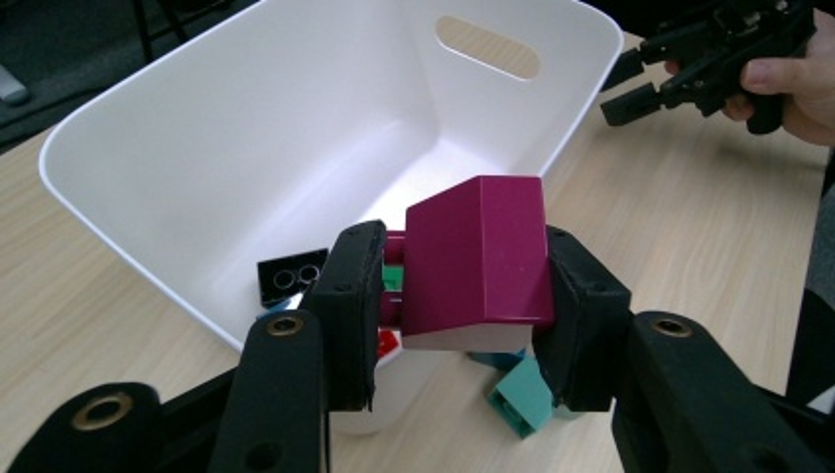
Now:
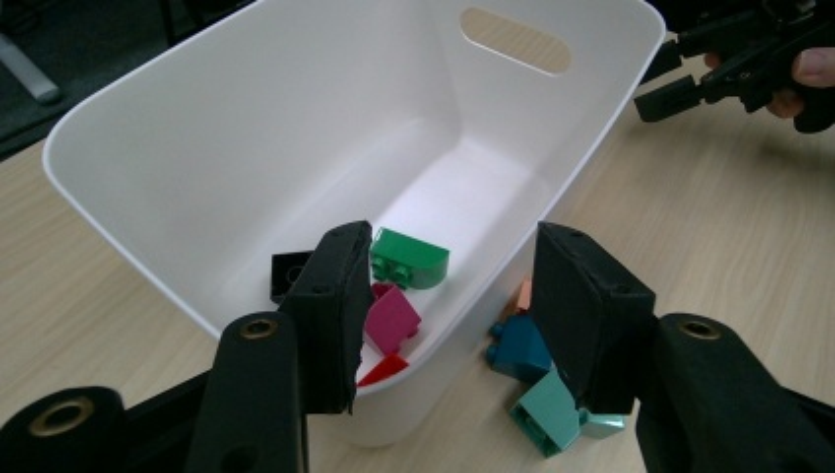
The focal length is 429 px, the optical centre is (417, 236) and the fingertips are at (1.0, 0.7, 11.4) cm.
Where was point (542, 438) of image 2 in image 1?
[518, 421]
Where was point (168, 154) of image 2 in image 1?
[159, 158]
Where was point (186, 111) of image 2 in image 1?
[175, 116]
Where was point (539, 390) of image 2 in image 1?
[514, 376]
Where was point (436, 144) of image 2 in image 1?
[414, 146]
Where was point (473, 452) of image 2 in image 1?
[455, 436]
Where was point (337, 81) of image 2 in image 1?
[320, 86]
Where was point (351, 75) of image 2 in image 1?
[333, 80]
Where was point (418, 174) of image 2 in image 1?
[399, 174]
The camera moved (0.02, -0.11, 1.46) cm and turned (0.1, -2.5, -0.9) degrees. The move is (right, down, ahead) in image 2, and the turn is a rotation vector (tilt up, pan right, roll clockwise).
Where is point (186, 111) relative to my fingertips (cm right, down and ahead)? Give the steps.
Same point in image 1: (175, 116)
Lens distortion: small
Corrected for the turn = (175, 116) rotated by (-0.1, 2.5, 0.9) degrees = (201, 116)
Disparity in x = 201 - 186 = 15 px
Pixels from centre = 201 - 417 = -216 px
Depth = (focal length * move right - pixels from centre * move ahead) / disparity = (429 * 0.02 - (-216) * 1.46) / 15 = (8.58 - (-315.36)) / 15 = 323.94 / 15 = 21.6 cm
Right of the camera = (x - centre x) * depth / focal length = (186 - 417) * 21.6 / 429 = -11.6 cm
Down from the camera = (y - centre y) * depth / focal length = (111 - 236) * 21.6 / 429 = -6.3 cm
Offset = (right, down, depth) - fingertips = (-11.6, -6.3, 21.6) - (1.0, 0.7, 11.4) = (-12.6, -7.0, 10.2) cm
Between the fingers? no
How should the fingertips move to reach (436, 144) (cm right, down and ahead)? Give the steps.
Same point in image 1: (414, 146)
Lens distortion: small
Corrected for the turn = (414, 146) rotated by (-0.1, 2.5, 0.9) degrees = (434, 147)
Disparity in y = 147 - 144 = 3 px, too small to triangulate
Depth by eye ≈ 36.1 cm
Right of the camera = (x - centre x) * depth / focal length = (436 - 417) * 36.1 / 429 = 1.6 cm
Down from the camera = (y - centre y) * depth / focal length = (144 - 236) * 36.1 / 429 = -7.7 cm
Offset = (right, down, depth) - fingertips = (1.6, -7.7, 36.1) - (1.0, 0.7, 11.4) = (0.6, -8.4, 24.7) cm
Between the fingers? no
